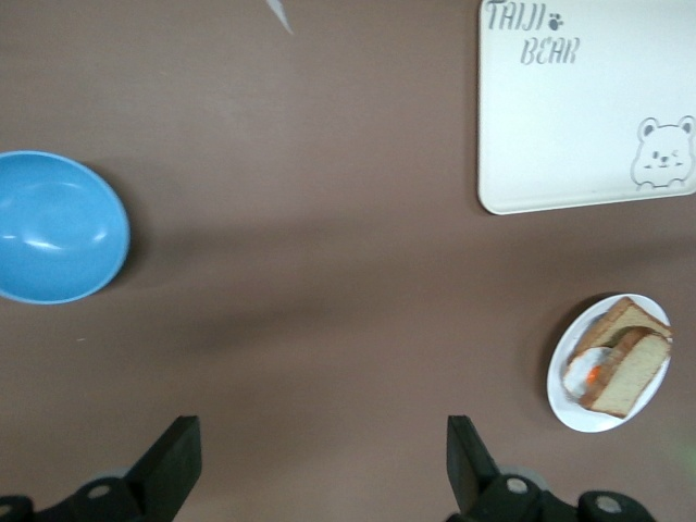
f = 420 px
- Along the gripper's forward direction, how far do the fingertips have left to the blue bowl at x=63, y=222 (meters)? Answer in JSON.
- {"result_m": 0.25}
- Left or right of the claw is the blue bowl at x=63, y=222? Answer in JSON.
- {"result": "left"}
